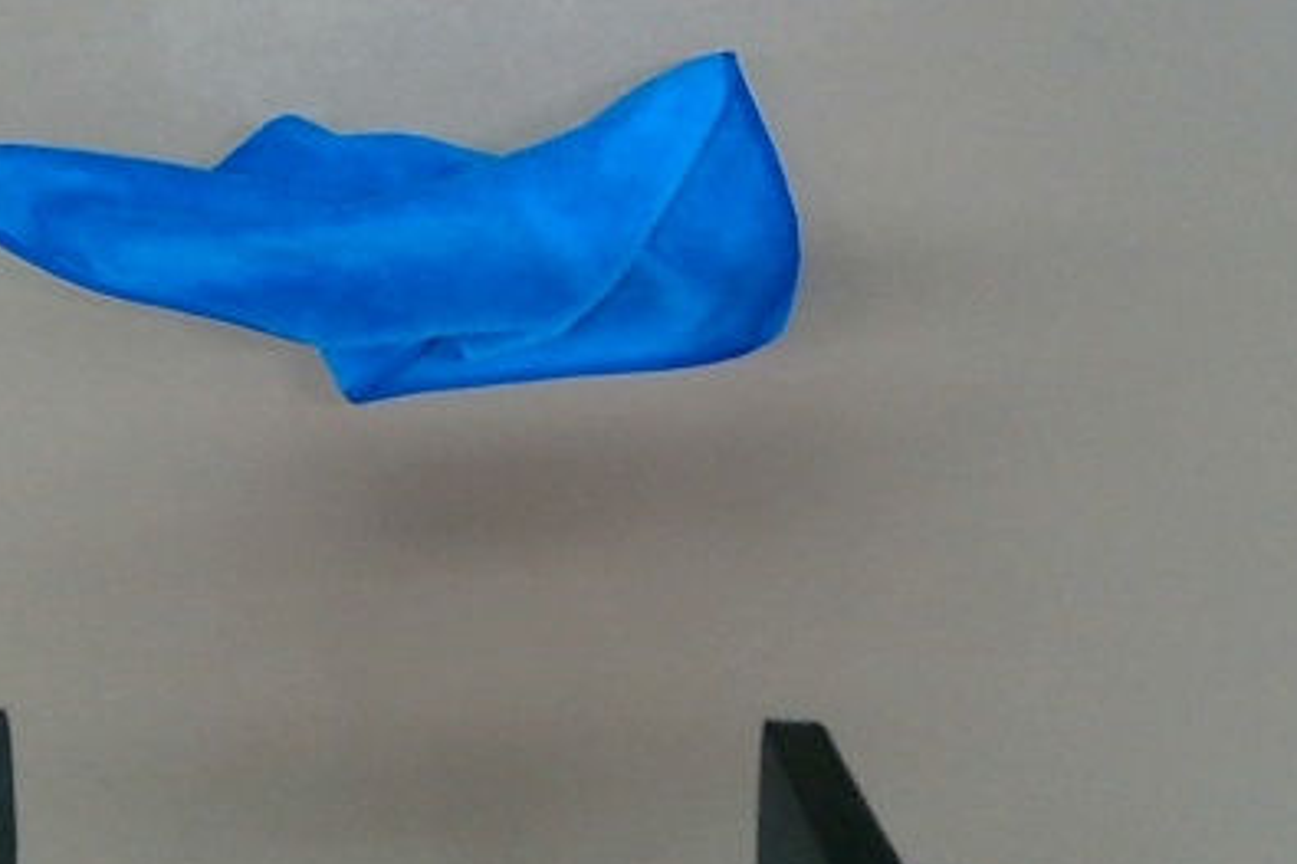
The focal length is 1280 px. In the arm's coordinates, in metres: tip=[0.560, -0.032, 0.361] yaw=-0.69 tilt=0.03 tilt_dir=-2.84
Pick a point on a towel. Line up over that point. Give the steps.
Towel: at (425, 248)
Spot straight below the gripper: (457, 318)
Error right in the picture ~ -0.012 m
Error up in the picture ~ 0.028 m
Picture right, in the arm's axes = (cos(yaw), sin(yaw)) = (cos(-0.69), sin(-0.69)) = (0.771, -0.637)
Picture up, in the arm's axes = (-sin(yaw), cos(yaw)) = (0.637, 0.771)
Move = error right * picture right + error up * picture up = -0.012 * (0.771, -0.637) + 0.028 * (0.637, 0.771) = (0.009, 0.029) m
New position = tip + move = (0.560, -0.032) + (0.009, 0.029) = (0.569, -0.003) m
Length of the move = sqrt(0.009**2 + 0.029**2) = 0.030 m
Lined up before the move (within 0.02 m)? 0.030 >= 0.02, so no
